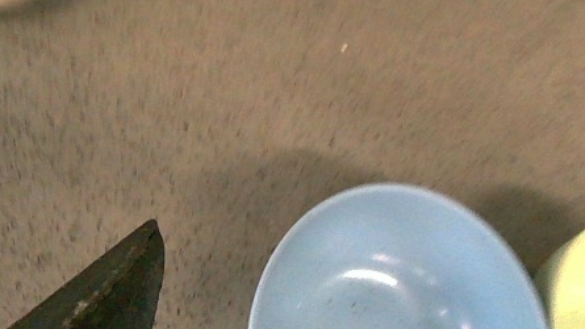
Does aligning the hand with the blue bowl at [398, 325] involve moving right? yes
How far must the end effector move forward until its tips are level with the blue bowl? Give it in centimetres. 8.4 centimeters
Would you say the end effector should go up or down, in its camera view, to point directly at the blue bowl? down
